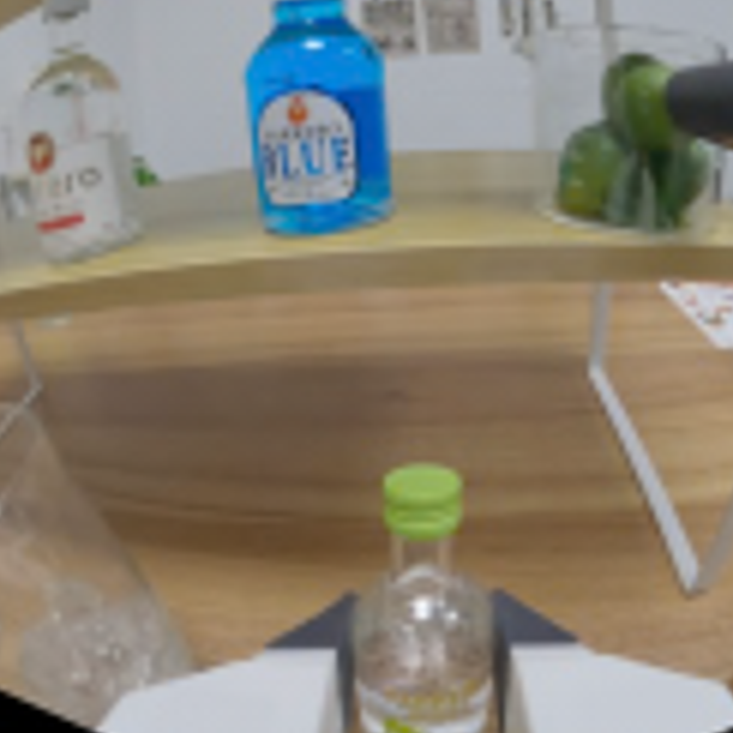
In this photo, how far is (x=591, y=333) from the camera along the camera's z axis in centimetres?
33.9

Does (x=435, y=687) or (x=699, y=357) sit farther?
(x=699, y=357)

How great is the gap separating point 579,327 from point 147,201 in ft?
1.139

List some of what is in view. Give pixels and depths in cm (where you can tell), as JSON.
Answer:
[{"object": "clear spirit bottle", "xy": [75, 135]}, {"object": "blue liqueur bottle", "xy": [315, 87], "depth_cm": 11.8}, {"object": "pale wooden shelf", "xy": [339, 255], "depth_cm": 12.5}, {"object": "green cap", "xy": [423, 495]}, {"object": "wooden counter", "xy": [459, 459]}]

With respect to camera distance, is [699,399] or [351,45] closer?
[351,45]

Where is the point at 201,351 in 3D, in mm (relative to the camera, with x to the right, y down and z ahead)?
(-148, -12, 454)

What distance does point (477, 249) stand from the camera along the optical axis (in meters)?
0.121

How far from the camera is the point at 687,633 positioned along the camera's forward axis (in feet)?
0.553

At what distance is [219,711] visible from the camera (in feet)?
0.230

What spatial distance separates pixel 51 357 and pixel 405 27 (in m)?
1.680

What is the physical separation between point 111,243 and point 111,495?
0.195m

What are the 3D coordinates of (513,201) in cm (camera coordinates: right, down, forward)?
(4.7, -5.4, 16.0)

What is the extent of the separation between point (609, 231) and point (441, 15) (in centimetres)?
186.8

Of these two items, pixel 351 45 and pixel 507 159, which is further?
pixel 507 159

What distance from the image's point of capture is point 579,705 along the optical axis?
6.7 centimetres

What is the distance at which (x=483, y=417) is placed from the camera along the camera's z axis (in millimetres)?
326

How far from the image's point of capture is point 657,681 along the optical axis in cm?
6.7

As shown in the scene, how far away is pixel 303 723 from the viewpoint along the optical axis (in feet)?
0.228
